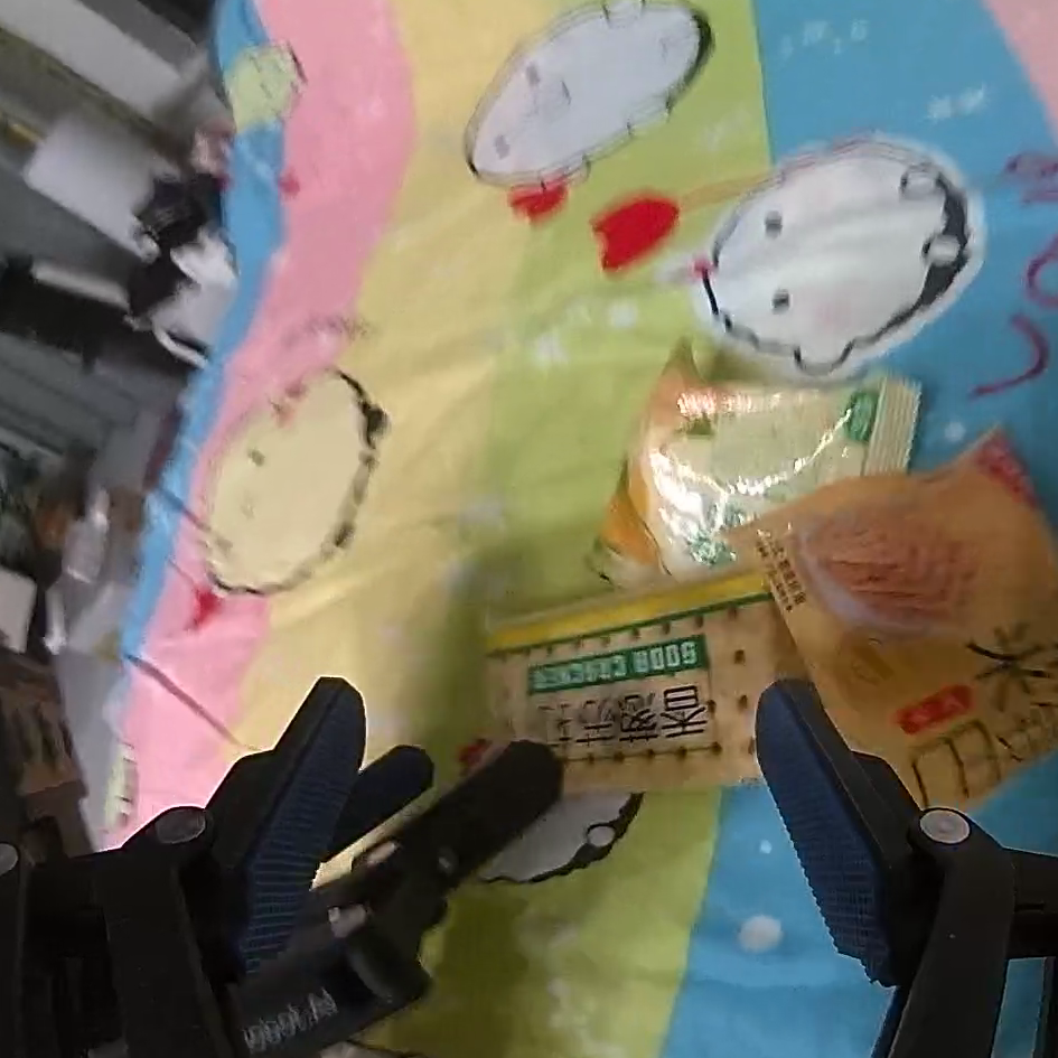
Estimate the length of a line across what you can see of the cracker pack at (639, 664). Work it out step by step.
Physical size ≈ 5.6 cm
Endpoints: (624, 591), (665, 790)
Size in pixels = √((665 − 624)² + (790 − 591)²) = 203 px
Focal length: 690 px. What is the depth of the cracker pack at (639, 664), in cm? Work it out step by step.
Depth = focal length × physical size ÷ size in pixels = 690 × 5.6 ÷ 203 = 19.0 cm
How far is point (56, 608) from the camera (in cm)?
93.9
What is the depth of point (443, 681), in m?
0.252
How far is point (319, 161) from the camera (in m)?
0.462
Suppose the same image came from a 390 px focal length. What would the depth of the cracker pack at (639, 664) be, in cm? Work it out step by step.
Depth = focal length × physical size ÷ size in pixels = 390 × 5.6 ÷ 203 = 10.8 cm
